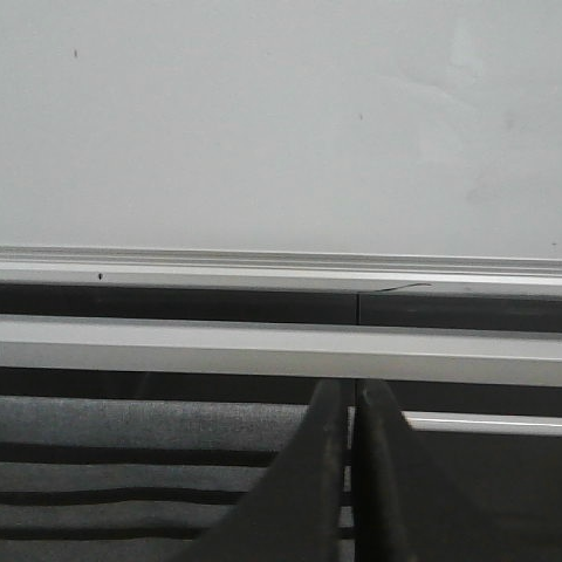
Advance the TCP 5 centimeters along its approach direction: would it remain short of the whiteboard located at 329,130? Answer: Yes
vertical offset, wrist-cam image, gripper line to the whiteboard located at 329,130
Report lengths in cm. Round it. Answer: 4 centimeters up
